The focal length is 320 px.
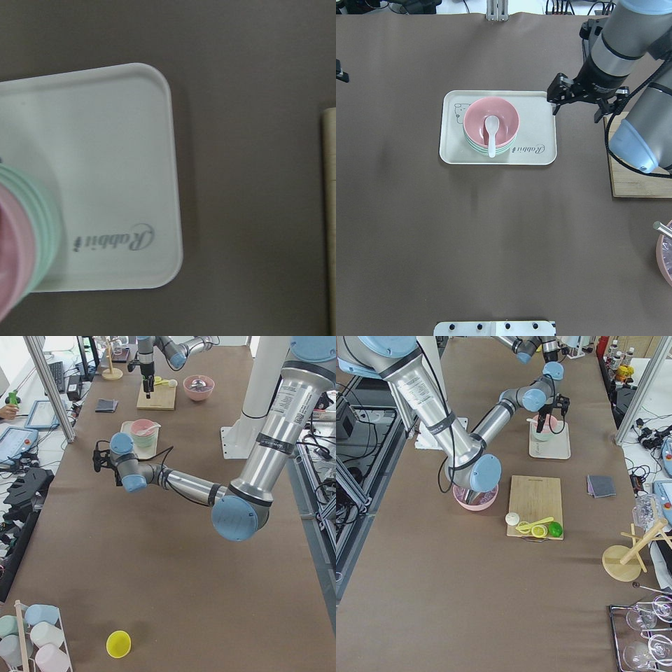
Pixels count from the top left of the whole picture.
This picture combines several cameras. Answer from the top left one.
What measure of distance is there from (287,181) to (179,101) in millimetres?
129

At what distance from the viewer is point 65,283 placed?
13.64 inches

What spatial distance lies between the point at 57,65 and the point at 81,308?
25.7cm

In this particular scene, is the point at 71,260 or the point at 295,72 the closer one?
the point at 295,72

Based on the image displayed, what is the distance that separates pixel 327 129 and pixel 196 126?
0.118 m

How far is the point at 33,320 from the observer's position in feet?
1.182

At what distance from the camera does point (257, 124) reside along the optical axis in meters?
0.306

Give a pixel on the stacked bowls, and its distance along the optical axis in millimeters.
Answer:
(47,224), 279 millimeters

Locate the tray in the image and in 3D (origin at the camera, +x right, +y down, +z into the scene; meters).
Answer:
(103, 154), at (-0.065, -0.014, 0.332)

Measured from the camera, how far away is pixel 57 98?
33.5 centimetres

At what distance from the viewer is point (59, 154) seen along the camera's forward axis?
0.340 meters

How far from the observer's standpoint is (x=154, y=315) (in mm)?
337

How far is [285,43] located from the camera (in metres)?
0.297

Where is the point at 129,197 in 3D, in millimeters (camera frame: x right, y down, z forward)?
(-40, 30, 331)

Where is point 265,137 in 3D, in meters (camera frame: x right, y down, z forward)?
(0.093, -0.029, 0.306)

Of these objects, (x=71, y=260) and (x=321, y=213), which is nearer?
(x=321, y=213)

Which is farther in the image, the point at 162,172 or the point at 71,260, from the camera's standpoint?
the point at 71,260

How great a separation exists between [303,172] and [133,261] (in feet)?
0.622

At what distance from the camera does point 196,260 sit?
1.068 ft
